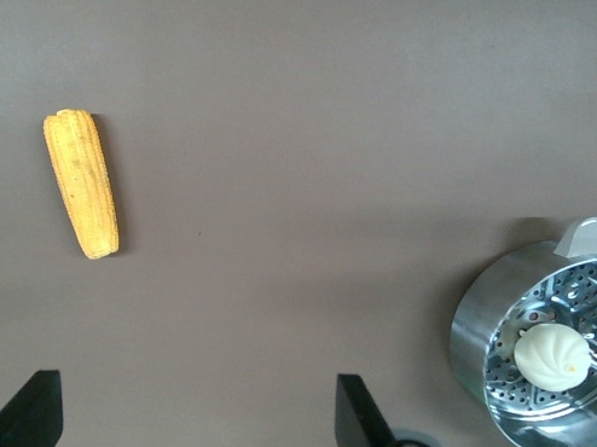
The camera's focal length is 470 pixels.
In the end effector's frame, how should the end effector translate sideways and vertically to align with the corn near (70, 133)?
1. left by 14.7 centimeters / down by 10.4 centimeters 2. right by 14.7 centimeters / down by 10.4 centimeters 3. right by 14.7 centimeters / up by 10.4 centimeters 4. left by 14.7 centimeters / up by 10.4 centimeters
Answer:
4. left by 14.7 centimeters / up by 10.4 centimeters
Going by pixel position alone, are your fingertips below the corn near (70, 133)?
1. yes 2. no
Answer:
1. yes
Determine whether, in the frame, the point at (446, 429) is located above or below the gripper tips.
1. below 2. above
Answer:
1. below
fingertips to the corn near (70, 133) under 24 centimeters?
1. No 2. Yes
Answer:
1. No
